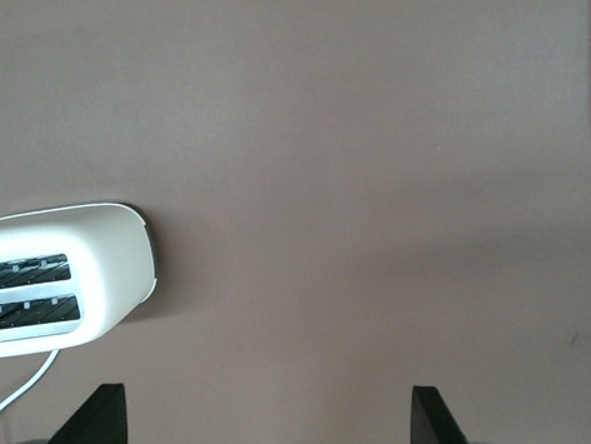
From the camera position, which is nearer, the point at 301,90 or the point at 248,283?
the point at 301,90

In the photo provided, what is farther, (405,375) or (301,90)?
(405,375)

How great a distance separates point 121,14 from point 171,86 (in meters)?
0.101

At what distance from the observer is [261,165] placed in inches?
23.84

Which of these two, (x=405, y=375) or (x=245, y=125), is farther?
(x=405, y=375)

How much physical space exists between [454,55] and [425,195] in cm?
17.1

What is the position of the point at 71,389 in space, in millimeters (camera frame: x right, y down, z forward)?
(-307, 230, 657)

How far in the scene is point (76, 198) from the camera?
0.616 metres

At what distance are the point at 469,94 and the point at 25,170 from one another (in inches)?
22.04

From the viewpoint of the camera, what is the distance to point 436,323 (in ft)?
2.079

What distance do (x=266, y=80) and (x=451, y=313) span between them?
379 millimetres

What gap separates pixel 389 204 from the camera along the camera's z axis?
611 mm

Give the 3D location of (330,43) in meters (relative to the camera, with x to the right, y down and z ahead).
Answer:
(0.042, -0.213, 0.581)

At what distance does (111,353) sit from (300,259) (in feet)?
0.936

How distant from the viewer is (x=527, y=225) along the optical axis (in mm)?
612

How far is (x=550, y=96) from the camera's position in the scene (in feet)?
1.925

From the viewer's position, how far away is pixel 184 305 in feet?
2.085

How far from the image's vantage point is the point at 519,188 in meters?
0.604

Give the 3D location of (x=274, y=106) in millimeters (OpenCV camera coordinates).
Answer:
(-26, -140, 594)

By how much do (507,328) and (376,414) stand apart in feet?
0.691

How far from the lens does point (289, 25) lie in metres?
0.579
